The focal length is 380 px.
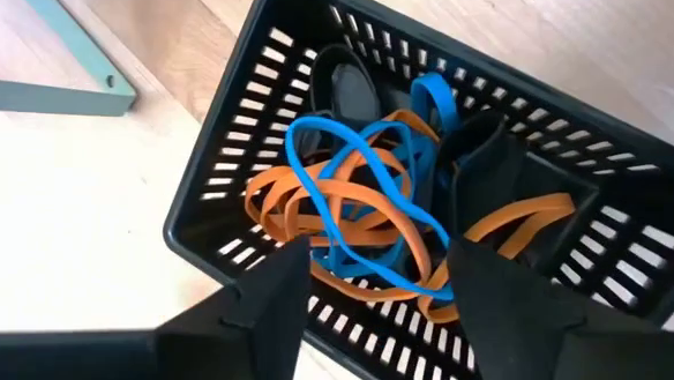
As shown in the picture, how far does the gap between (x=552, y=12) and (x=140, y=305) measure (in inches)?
10.20

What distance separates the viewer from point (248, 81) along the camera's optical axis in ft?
0.456

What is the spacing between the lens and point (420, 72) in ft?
0.455

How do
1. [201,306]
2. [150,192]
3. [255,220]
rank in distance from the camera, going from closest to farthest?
[201,306]
[255,220]
[150,192]

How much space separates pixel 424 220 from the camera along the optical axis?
128 millimetres

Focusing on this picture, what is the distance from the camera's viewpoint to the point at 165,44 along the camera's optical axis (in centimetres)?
19.9

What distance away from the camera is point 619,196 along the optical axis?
0.437ft

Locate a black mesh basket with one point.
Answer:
(212, 191)

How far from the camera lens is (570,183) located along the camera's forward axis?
0.148 meters

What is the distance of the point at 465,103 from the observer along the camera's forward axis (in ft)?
0.464

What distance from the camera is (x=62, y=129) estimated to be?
0.745 ft

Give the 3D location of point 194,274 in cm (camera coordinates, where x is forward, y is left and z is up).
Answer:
(21.2, 8.0, -4.7)

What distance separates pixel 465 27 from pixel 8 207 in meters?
0.294

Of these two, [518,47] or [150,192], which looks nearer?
[518,47]

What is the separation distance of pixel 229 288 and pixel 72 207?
214 millimetres

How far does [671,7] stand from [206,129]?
0.177m

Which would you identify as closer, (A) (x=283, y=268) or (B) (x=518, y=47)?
(A) (x=283, y=268)

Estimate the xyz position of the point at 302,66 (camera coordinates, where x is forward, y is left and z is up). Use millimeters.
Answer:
(161, 14, 53)
